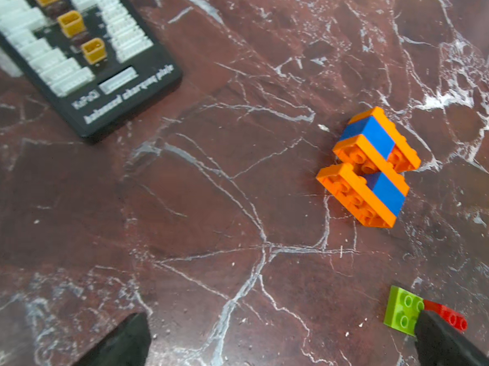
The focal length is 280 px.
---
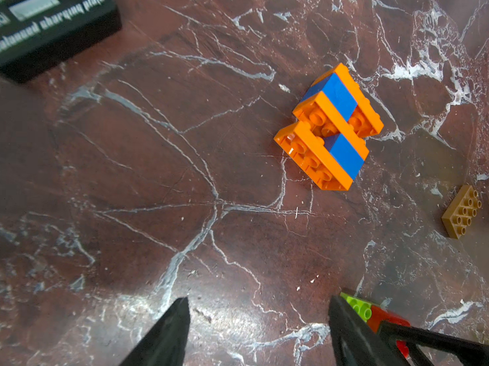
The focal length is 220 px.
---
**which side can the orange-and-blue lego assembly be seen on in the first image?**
right

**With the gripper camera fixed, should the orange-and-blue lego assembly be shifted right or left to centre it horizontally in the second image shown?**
left

